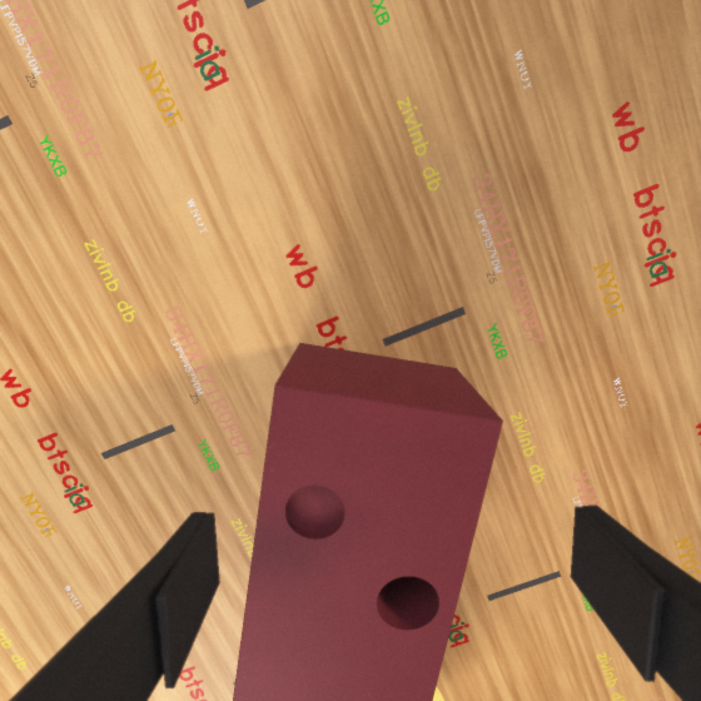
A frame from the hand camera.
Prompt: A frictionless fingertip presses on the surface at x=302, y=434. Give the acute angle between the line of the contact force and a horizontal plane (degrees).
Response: 90°

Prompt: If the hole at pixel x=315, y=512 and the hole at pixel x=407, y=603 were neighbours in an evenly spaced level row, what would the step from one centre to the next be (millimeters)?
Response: 52 millimeters

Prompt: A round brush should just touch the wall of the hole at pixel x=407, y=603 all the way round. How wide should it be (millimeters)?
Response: 24 millimeters

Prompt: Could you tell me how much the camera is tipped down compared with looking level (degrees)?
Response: 78°

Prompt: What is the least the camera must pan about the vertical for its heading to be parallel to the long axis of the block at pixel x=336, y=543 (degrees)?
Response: 7°

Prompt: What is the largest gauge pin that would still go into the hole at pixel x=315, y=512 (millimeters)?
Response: 22 millimeters

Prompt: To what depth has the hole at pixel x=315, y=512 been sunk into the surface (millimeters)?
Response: 4 millimeters

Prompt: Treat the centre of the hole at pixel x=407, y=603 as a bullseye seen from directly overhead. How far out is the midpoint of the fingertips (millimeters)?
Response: 50 millimeters

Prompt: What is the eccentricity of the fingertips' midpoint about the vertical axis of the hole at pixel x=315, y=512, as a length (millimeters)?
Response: 28 millimeters

